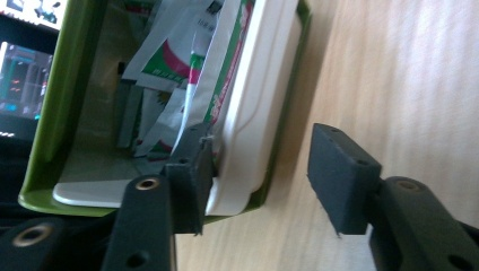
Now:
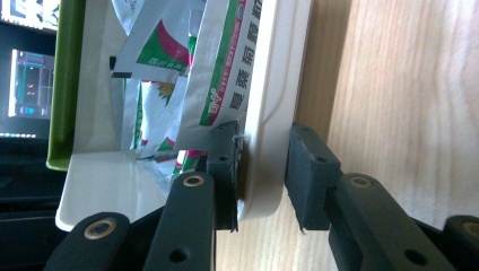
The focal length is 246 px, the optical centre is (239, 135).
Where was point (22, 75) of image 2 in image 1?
[8, 69]
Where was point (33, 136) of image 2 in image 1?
[11, 134]
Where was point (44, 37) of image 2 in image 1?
[39, 33]
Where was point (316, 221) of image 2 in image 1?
on the gripper
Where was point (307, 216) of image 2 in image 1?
on the gripper
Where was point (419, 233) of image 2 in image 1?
on the gripper
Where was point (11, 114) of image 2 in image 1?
out of view
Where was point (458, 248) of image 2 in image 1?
on the gripper
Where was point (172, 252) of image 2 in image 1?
on the gripper
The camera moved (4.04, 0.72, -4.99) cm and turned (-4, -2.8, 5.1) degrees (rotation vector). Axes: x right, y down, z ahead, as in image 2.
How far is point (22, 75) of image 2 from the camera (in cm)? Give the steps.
Match in image 1: (8, 69)
Lens distortion: small
Without the rotation = (8, 69) rotated by (4, 2.8, -5.1) degrees = (20, 74)
Shift in x = 20 − 22 = -2 px, too small to triangulate
Depth ≈ 137.7 cm
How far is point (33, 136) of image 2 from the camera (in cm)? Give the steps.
Match in image 1: (11, 134)
Lens distortion: small
Without the rotation = (11, 134) rotated by (4, 2.8, -5.1) degrees = (32, 136)
Shift in x = 32 − 33 = -1 px, too small to triangulate
Depth ≈ 152.9 cm
